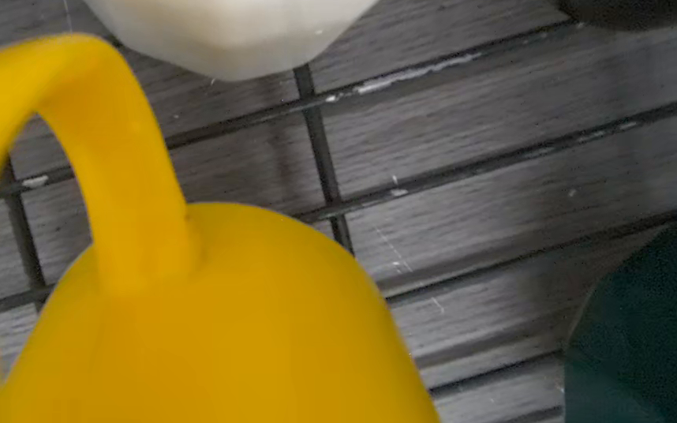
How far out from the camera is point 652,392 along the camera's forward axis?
0.14 m

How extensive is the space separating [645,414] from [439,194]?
6.6 cm

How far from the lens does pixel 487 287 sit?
0.17m

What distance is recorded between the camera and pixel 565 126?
17.3 cm

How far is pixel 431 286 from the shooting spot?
16.7cm

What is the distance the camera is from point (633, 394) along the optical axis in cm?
14.2

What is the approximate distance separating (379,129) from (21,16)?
10.5 centimetres

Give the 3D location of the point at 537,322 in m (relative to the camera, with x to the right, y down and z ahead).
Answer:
(0.056, 0.031, 0.180)

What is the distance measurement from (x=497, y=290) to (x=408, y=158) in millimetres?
47

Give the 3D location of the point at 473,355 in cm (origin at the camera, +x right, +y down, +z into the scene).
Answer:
(3.8, 4.0, 17.7)

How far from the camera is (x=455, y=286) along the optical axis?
169mm

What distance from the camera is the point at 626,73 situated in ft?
0.57

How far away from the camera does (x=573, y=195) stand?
0.581 feet

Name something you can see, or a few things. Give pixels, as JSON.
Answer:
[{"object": "tilted yellow mug", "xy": [210, 398]}]
